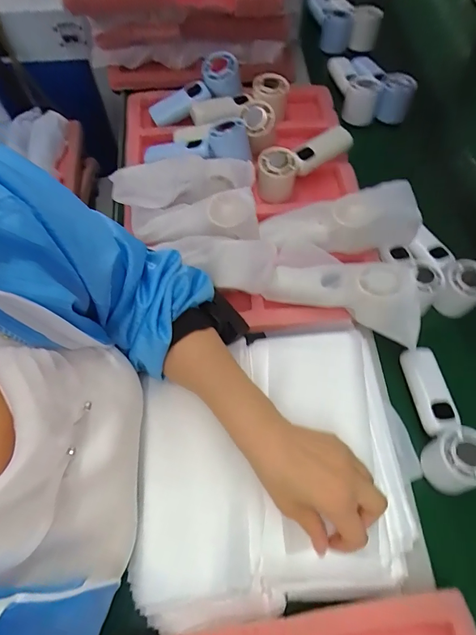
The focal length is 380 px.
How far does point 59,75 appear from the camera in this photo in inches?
31.95

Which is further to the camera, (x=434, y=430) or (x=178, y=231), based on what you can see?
(x=178, y=231)

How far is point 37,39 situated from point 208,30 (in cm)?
40.2

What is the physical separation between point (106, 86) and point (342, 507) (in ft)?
3.035

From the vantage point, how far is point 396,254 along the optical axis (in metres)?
0.515

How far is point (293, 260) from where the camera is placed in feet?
1.587

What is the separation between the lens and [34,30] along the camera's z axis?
2.446 feet

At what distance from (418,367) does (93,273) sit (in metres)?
0.366

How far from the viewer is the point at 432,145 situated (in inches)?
31.75

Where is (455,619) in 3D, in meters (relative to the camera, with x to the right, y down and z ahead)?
(0.196, 0.272, 0.341)

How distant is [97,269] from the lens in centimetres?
29.8

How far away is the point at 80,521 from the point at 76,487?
0.023 meters

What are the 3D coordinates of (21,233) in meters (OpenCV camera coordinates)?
(-0.135, -0.052, 0.236)

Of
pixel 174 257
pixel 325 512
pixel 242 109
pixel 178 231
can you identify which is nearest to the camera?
pixel 325 512

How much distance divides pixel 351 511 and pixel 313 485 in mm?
38

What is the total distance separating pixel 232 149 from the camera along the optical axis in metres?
0.508

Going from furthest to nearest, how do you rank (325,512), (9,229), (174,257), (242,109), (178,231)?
1. (242,109)
2. (178,231)
3. (174,257)
4. (325,512)
5. (9,229)

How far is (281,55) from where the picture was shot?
0.649 meters

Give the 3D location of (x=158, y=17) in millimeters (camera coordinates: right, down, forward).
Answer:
(-123, -461, 582)

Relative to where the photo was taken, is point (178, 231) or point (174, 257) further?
point (178, 231)

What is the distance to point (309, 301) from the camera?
0.455 m

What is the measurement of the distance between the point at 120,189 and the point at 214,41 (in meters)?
0.310
